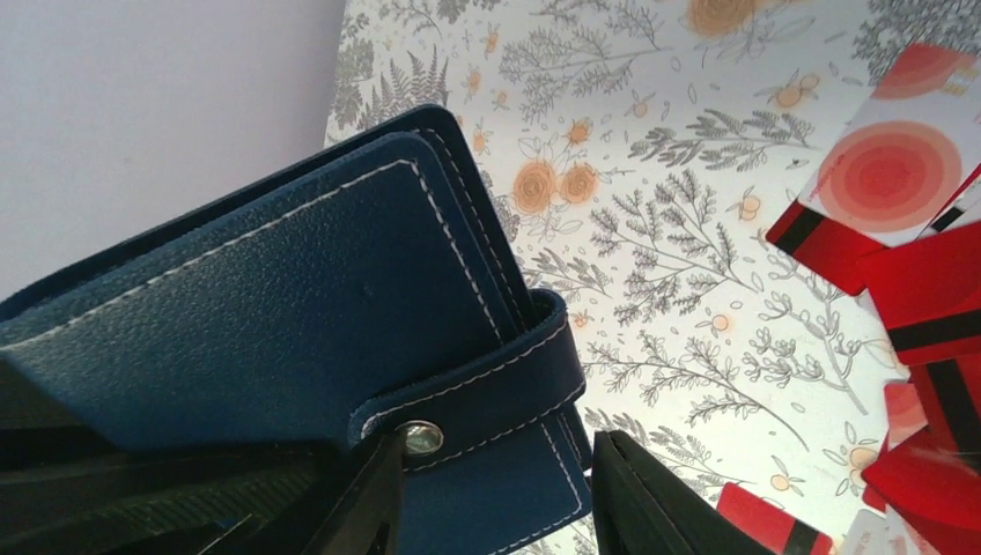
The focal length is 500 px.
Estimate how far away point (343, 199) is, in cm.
7.3
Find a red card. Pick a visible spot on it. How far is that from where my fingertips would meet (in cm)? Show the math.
Where the fingertips would meet: pixel (502, 458), depth ≈ 9.5 cm
Red card: pixel (921, 276), depth ≈ 22.6 cm
Ahead = object depth - fingertip depth = 22.6 - 9.5 = 13.1 cm
Right of the fingertips ≈ 19.5 cm
Down from the fingertips ≈ -3.6 cm
Distance = √(ahead² + right² + down²) = √(13.1² + 19.5² + (-3.6)²) = 23.8 cm
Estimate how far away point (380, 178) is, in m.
0.073
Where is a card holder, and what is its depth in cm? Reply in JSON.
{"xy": [322, 312], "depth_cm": 8.1}
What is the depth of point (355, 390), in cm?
9.0
